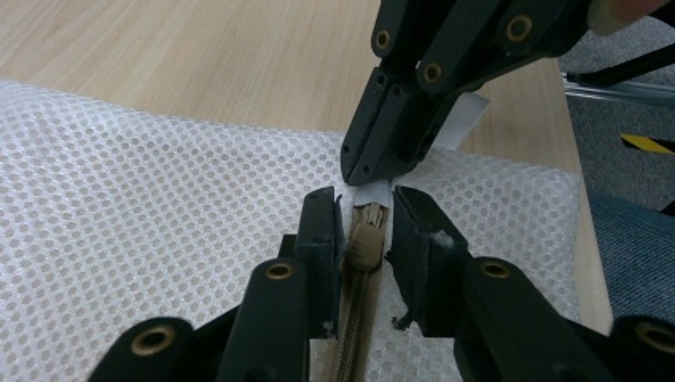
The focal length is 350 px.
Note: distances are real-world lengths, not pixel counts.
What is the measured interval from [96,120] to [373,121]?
0.377ft

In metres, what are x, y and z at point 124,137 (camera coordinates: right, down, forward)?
(-0.085, -0.022, 0.138)

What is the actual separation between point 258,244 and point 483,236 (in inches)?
2.89

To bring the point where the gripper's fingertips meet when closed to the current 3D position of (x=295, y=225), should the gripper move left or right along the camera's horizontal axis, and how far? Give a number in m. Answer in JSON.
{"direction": "left", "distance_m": 0.023}

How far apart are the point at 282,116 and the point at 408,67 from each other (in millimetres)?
64

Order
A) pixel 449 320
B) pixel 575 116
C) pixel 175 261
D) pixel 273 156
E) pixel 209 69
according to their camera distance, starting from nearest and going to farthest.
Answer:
pixel 449 320, pixel 175 261, pixel 273 156, pixel 209 69, pixel 575 116

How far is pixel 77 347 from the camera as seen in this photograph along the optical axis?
0.331 ft

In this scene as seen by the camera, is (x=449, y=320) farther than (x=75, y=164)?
No

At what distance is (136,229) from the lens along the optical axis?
121 mm

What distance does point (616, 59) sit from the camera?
119.3cm

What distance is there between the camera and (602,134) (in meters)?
1.049

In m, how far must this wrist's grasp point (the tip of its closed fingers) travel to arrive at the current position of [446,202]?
0.028

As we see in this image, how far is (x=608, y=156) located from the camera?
1.006 metres

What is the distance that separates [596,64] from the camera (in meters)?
1.179

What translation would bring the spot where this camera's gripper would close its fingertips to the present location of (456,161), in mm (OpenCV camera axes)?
(34, -18, 13)

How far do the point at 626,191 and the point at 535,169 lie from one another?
1.104 m

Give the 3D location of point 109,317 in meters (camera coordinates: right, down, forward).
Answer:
(-0.070, 0.039, 0.105)

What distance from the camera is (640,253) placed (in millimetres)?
161

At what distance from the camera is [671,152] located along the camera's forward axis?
3.353 ft

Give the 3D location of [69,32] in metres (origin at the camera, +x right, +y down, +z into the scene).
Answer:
(-0.135, -0.080, 0.173)

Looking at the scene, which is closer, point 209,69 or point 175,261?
point 175,261

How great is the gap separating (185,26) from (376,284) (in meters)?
0.163

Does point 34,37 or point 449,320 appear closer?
point 449,320

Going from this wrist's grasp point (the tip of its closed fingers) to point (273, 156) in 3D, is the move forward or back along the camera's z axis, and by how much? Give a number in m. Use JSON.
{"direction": "forward", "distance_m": 0.021}

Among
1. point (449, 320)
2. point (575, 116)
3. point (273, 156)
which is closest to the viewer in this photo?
point (449, 320)

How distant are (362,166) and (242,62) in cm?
9.2

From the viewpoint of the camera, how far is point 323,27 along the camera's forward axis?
0.182 metres
